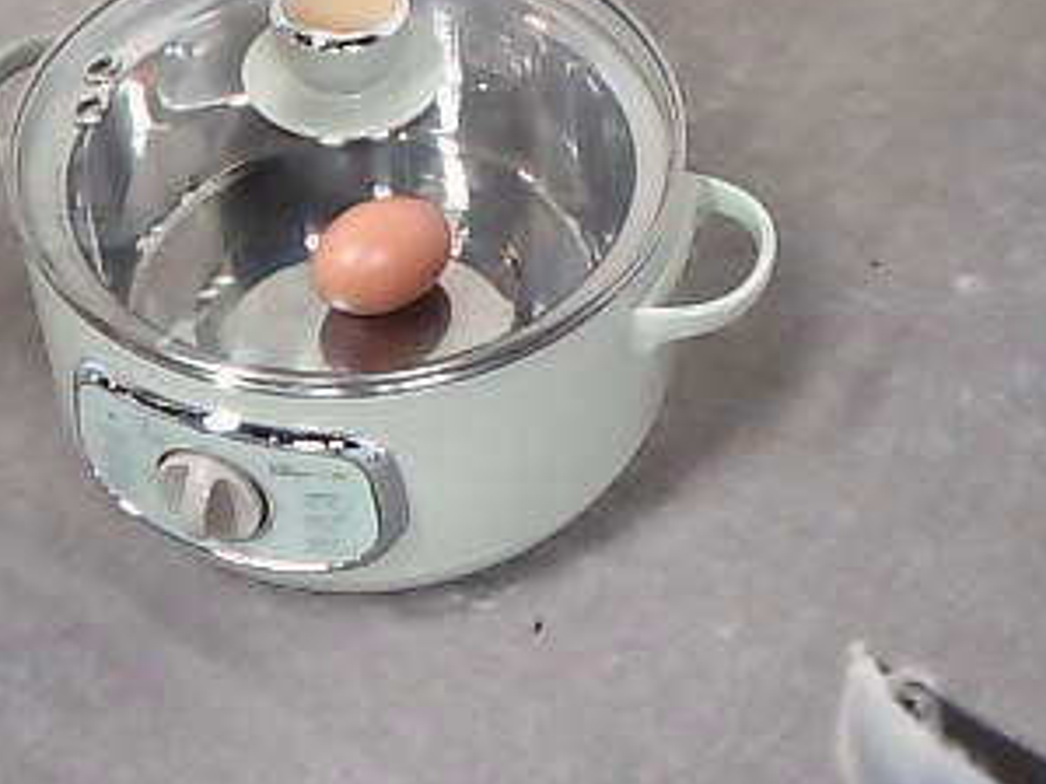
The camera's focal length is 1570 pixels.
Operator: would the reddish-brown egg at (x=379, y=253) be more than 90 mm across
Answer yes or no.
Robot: no
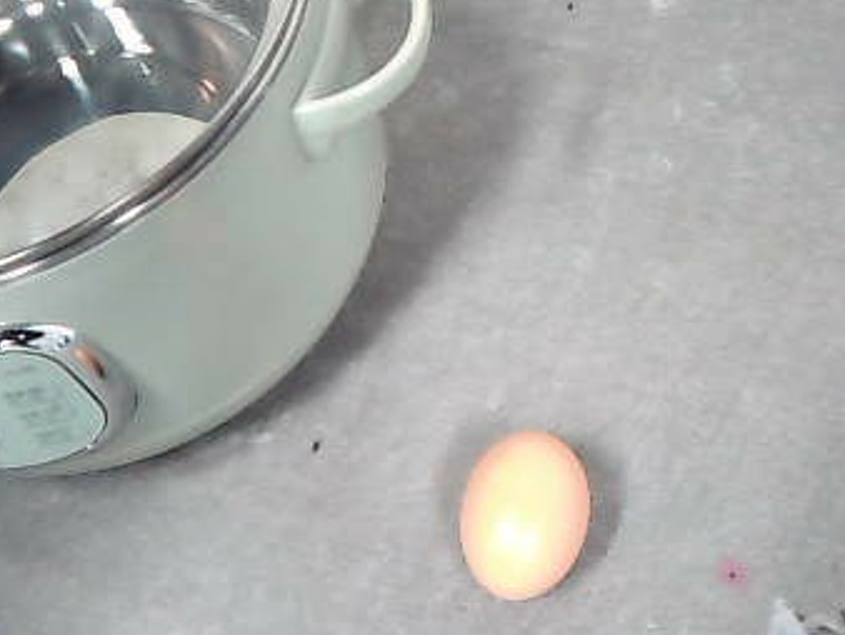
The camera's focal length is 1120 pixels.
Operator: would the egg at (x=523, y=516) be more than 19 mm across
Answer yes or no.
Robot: yes
